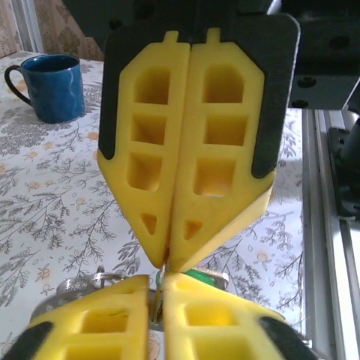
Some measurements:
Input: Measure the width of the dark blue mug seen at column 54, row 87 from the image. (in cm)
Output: ~11.6 cm.
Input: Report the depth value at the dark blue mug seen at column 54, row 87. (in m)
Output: ~0.430 m.
